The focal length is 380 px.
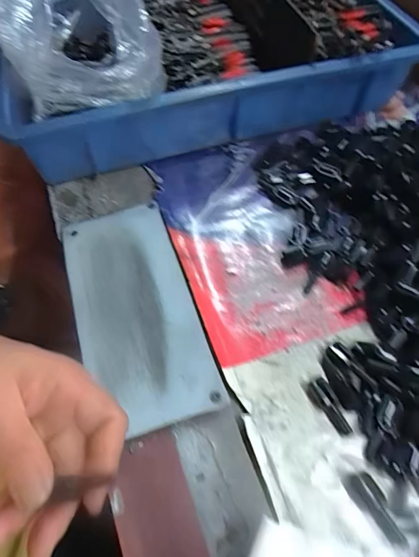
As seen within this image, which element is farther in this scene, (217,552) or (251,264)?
(251,264)

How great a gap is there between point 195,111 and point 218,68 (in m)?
0.090

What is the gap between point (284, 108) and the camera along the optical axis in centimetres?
39.2

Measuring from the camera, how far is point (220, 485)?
0.255 meters

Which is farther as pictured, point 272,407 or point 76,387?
point 272,407

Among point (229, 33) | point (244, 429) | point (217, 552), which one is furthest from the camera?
point (229, 33)

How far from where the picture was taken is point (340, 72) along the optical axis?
367mm

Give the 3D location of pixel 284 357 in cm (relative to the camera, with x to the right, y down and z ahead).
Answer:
(5.8, 6.1, 29.9)

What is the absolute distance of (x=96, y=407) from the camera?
210 mm

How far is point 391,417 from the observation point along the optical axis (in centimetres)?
26.7

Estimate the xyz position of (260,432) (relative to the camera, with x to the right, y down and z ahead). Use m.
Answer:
(0.035, 0.107, 0.268)

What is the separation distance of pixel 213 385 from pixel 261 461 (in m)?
0.059

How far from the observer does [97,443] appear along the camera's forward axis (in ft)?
0.661

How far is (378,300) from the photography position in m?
0.312

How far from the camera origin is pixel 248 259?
343mm

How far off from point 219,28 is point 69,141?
0.811 feet

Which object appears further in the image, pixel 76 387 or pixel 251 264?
pixel 251 264

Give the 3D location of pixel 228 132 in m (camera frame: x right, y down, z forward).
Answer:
(0.021, -0.158, 0.403)

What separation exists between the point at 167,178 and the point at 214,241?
9.2cm

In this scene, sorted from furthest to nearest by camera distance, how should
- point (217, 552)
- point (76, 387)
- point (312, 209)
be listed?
point (312, 209) → point (217, 552) → point (76, 387)

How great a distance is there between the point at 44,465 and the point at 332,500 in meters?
0.179

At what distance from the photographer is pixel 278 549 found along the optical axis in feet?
0.701

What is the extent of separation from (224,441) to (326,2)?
44.5 centimetres
